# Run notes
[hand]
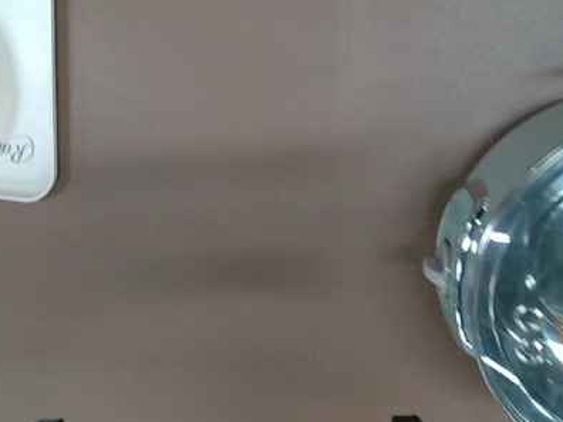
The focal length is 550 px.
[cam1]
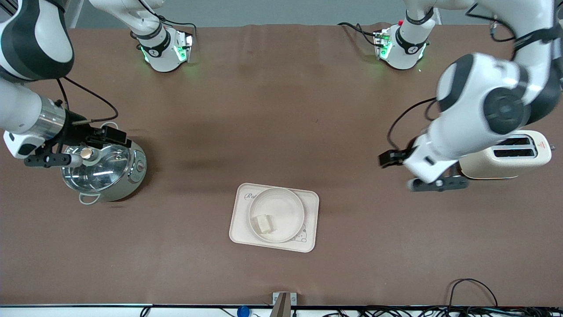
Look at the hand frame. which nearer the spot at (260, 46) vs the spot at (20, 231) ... The spot at (260, 46).
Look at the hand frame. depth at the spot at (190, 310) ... 20.8 inches.
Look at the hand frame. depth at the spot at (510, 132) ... 16.5 inches.
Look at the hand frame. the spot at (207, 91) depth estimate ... 19.0 inches.
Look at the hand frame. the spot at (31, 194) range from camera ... 20.9 inches.
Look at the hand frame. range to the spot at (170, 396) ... 21.8 inches.
